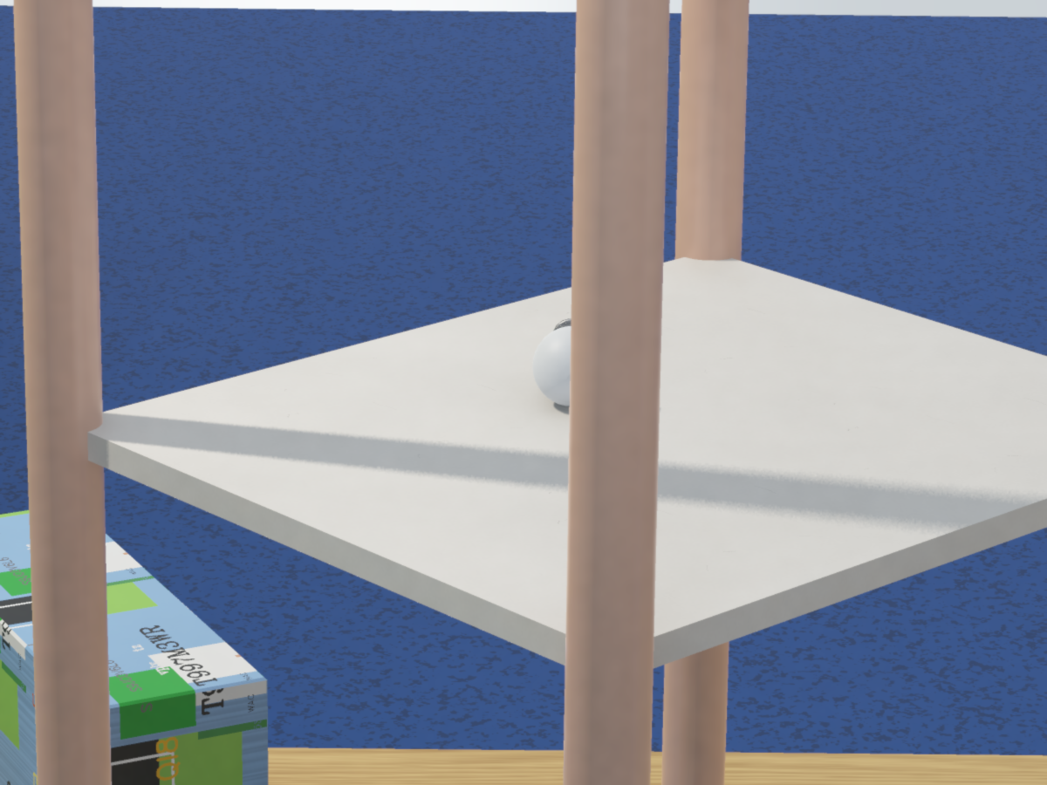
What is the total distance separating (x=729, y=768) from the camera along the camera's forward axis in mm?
1647

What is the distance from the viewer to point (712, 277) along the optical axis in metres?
1.20

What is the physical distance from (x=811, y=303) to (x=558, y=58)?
4201 millimetres

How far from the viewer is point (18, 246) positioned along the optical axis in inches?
176.53

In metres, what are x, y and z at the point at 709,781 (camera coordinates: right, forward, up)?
(0.061, 1.276, -0.127)

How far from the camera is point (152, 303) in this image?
428.5 centimetres

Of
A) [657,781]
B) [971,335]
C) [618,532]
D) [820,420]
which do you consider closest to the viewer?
[618,532]

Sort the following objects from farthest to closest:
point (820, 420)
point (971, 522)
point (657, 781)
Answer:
point (657, 781), point (820, 420), point (971, 522)

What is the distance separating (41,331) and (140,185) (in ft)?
12.15

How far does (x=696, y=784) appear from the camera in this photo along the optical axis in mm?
1275

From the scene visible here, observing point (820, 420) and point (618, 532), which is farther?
point (820, 420)

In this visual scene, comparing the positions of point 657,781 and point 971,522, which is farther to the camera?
point 657,781

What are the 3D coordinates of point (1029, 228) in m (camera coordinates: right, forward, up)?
(0.595, 4.601, 0.192)

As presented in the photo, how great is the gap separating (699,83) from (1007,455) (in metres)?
0.20

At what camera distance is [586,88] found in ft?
2.84

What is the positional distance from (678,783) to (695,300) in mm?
184

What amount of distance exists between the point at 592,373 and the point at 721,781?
0.42m

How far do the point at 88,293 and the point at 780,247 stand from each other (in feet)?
11.47

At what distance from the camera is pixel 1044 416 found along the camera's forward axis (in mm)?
1081

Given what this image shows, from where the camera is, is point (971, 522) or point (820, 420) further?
point (820, 420)

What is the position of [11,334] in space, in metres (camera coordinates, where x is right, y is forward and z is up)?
(-0.546, 4.177, 0.062)

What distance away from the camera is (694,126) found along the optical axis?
3.953 feet

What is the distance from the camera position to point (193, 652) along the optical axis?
1.21 meters
